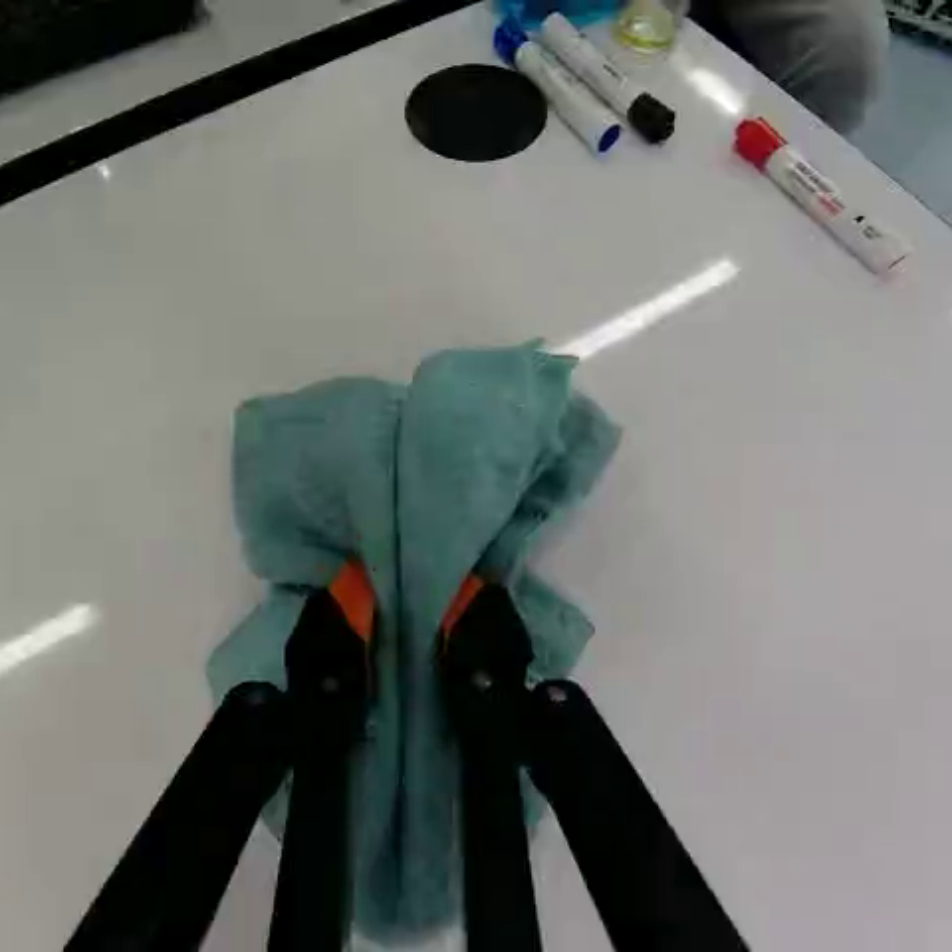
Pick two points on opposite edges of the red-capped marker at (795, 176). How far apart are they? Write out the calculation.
Physical size ≈ 12.3 cm
Edges: (737, 125), (896, 265)
Size in pixels = √((896 - 737)² + (265 - 125)²) = 212 px
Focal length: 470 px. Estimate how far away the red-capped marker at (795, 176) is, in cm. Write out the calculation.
Distance = focal length × physical size / size in pixels = 470 × 12.3 / 212 = 27.3 cm
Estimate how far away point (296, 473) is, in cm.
15.2
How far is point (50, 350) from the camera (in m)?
0.25
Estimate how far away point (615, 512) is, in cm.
22.1
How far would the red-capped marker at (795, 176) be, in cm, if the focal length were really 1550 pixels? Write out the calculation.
Distance = focal length × physical size / size in pixels = 1550 × 12.3 / 212 = 89.9 cm
